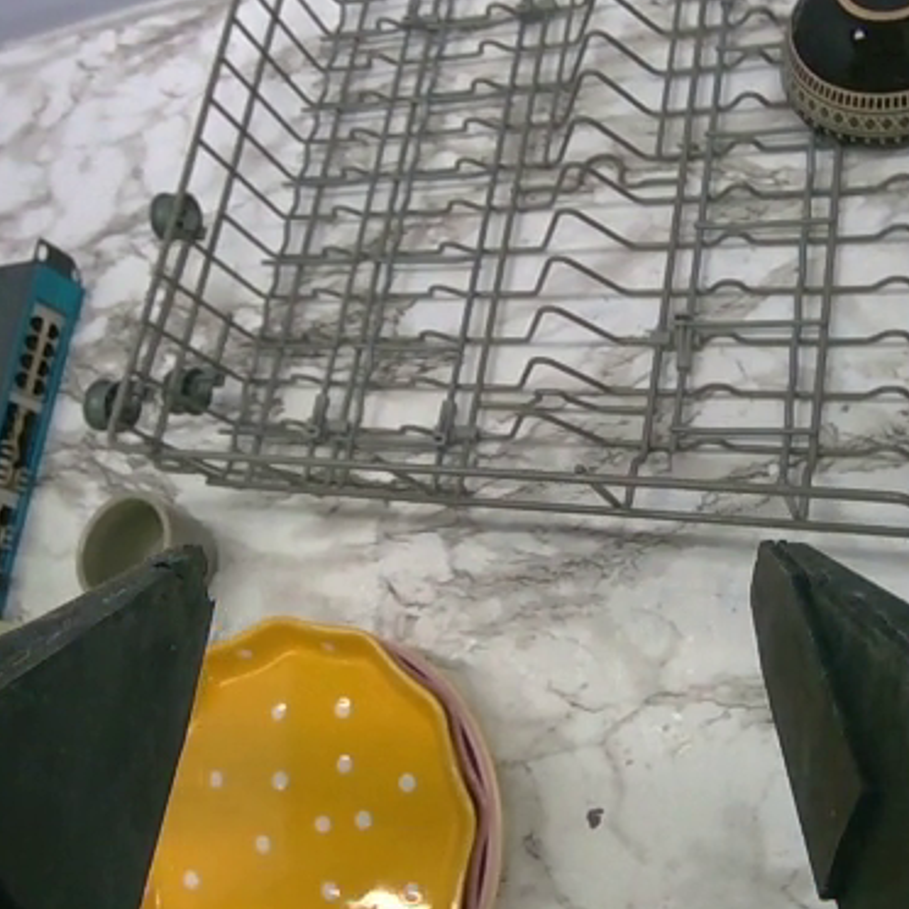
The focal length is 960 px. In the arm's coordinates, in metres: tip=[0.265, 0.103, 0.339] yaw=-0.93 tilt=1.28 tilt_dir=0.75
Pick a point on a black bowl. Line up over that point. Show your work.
Black bowl: at (898, 25)
Spot straight below the gripper: (777, 738)
Error right in the picture ≈ 0.103 m
Error up in the picture ≈ 0.314 m
Picture right, in the arm's axes = (cos(yaw), sin(yaw)) = (cos(-0.93), sin(-0.93)) = (0.598, -0.802)
Picture up, in the arm's axes = (-sin(yaw), cos(yaw)) = (0.802, 0.598)
Move = error right * picture right + error up * picture up = 0.103 * (0.598, -0.802) + 0.314 * (0.802, 0.598) = (0.313, 0.105) m
New position = tip + move = (0.265, 0.103) + (0.313, 0.105) = (0.578, 0.208) m
Distance to move = sqrt(0.313^2 + 0.105^2) = 0.330 m
Already lined up (within 0.02 m)? 0.330 >= 0.02, so no
